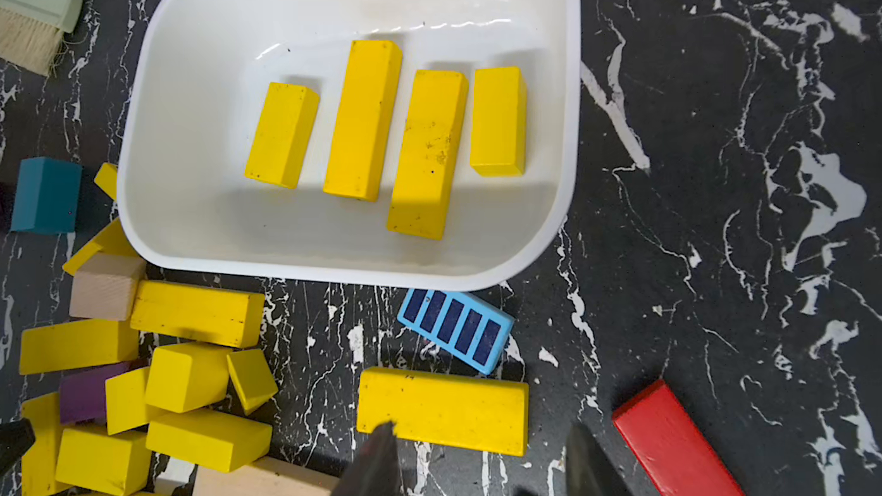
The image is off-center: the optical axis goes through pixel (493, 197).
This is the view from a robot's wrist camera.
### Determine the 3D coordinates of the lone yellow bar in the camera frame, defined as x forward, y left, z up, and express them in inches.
(8.5, 0.8, -3.9)

